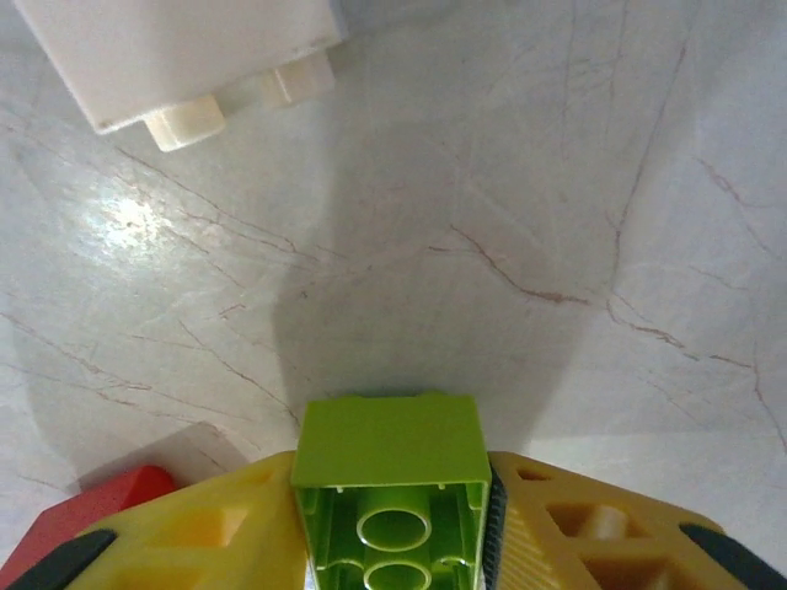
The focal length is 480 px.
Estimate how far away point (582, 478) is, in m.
0.076
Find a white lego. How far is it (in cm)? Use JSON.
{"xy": [186, 55], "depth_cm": 5.3}
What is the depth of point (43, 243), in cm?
8.1
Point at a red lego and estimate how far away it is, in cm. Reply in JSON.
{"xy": [74, 518], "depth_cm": 9.9}
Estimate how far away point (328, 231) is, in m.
0.080
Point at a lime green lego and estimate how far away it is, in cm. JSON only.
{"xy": [387, 446], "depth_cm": 8.3}
